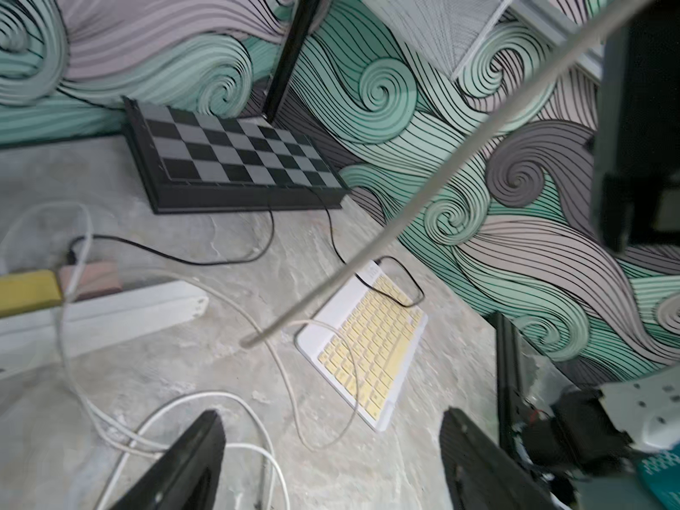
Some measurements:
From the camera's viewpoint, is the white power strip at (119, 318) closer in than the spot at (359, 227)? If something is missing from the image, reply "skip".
Yes.
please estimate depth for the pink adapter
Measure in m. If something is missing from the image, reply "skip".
The depth is 0.25 metres.
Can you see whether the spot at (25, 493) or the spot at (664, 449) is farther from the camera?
The spot at (664, 449), by depth.
